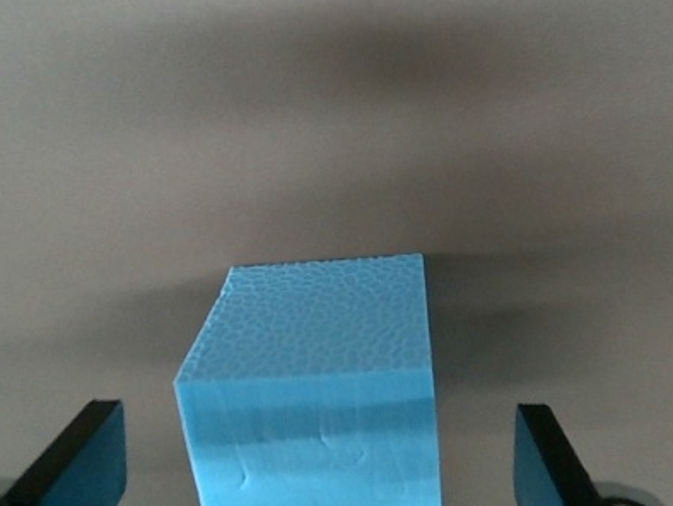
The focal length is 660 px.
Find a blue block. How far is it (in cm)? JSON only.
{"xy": [303, 382], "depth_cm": 14.8}
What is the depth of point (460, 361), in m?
0.216
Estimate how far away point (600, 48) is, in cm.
18.1
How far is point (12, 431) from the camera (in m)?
0.232
